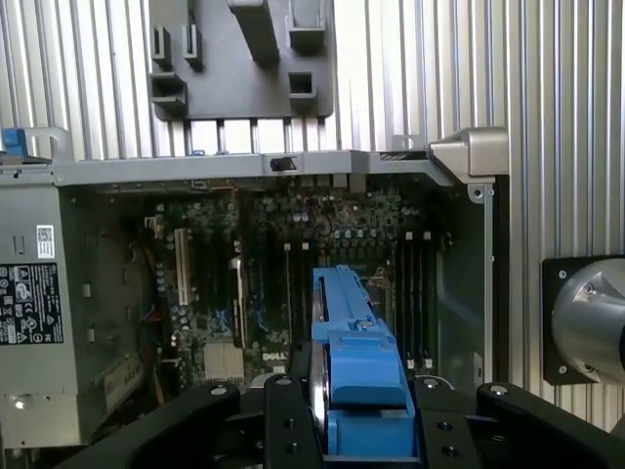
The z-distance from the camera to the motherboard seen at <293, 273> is 45 cm.
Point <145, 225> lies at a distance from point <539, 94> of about 47 cm.
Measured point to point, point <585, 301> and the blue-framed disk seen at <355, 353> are 44 cm apart.
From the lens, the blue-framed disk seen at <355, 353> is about 12 cm away.
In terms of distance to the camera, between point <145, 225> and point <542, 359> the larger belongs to point <542, 359>.
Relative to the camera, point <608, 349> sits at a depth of 40 cm.
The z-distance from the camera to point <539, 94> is 45 cm.
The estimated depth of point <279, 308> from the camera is 45 cm.
